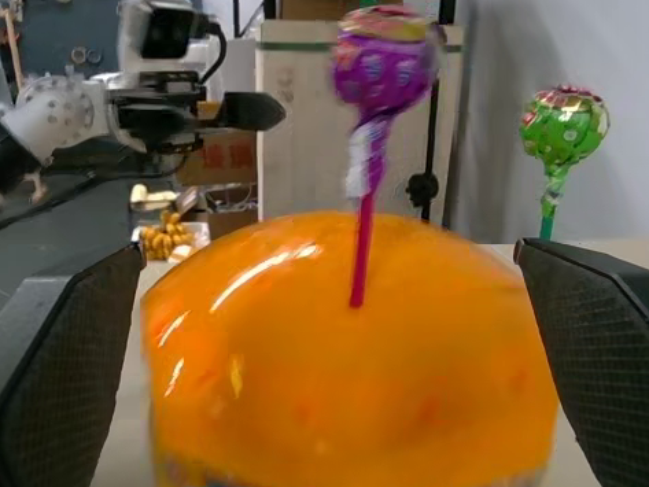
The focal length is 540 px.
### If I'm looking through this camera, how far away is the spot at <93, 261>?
0.085 metres

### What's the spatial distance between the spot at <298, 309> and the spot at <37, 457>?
0.095 metres

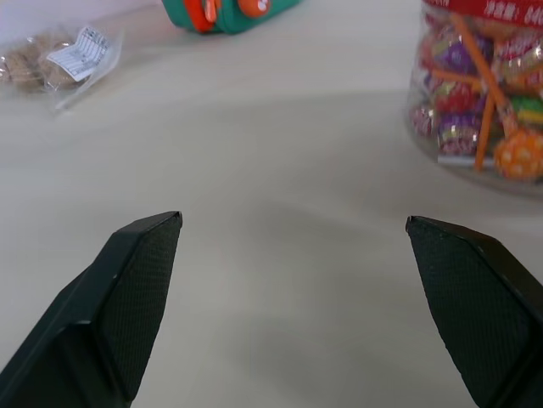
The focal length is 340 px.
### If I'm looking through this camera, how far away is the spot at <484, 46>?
0.151 metres

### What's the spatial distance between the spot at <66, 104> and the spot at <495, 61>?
0.350 metres

